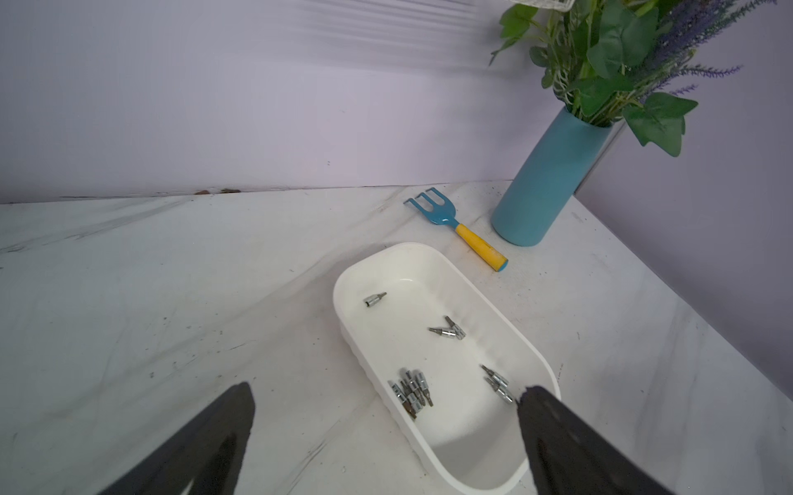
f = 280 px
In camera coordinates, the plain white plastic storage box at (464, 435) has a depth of twelve inches.
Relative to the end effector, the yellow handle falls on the right.
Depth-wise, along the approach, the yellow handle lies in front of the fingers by thirteen inches.
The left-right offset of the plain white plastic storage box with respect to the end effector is three inches right.
